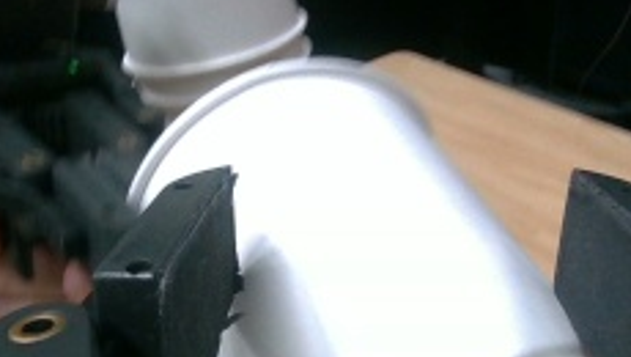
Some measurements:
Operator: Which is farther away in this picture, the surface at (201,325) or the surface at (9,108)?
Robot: the surface at (9,108)
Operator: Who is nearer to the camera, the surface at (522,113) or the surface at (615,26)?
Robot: the surface at (522,113)
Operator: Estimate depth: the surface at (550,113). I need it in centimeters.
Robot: 65.7 centimetres
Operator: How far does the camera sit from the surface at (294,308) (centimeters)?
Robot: 10.7 centimetres
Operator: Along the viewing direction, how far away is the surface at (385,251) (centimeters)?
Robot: 11.7 centimetres
